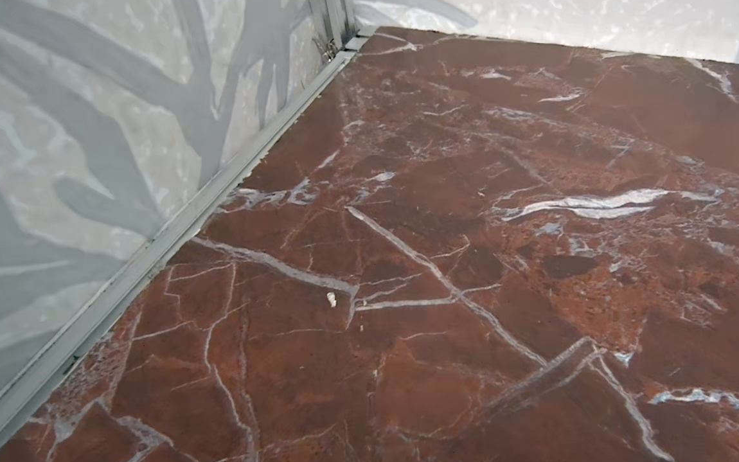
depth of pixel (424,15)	44.3 centimeters
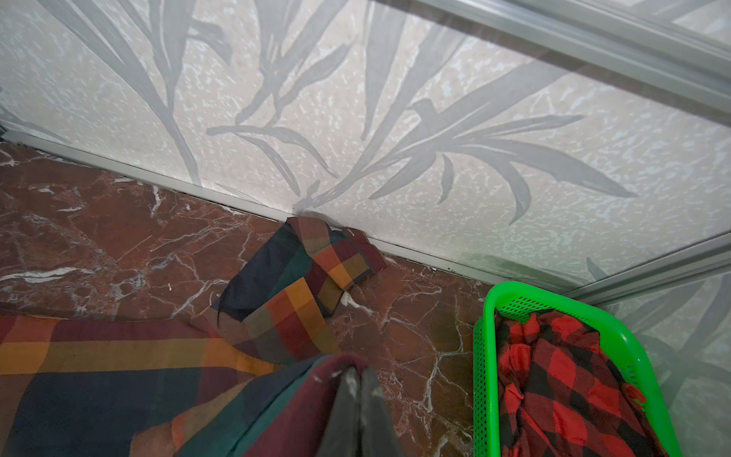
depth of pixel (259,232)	48.0 centimeters
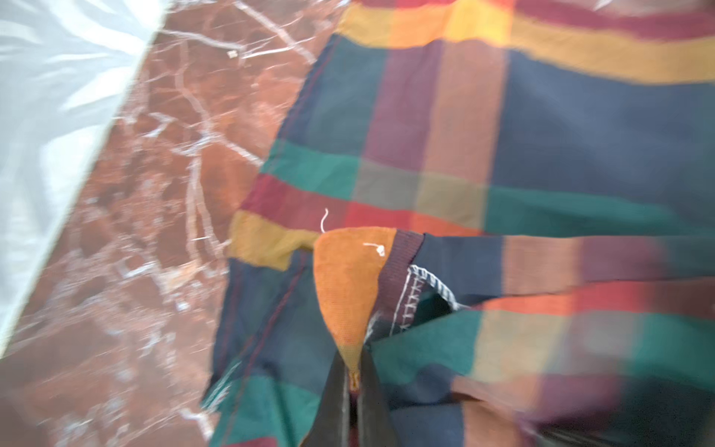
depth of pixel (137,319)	20.4 centimeters
